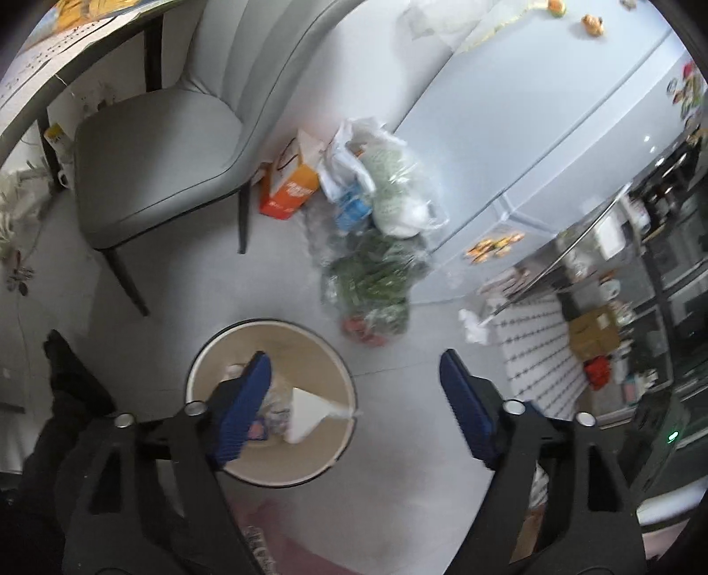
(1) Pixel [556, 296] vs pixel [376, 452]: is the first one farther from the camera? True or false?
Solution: True.
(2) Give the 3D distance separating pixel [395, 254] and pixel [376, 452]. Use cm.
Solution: Roughly 63.5 cm.
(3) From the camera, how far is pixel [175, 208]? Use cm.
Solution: Roughly 39.0 cm.
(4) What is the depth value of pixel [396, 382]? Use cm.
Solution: Roughly 90.8 cm.
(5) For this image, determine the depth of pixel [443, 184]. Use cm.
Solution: Roughly 72.3 cm.
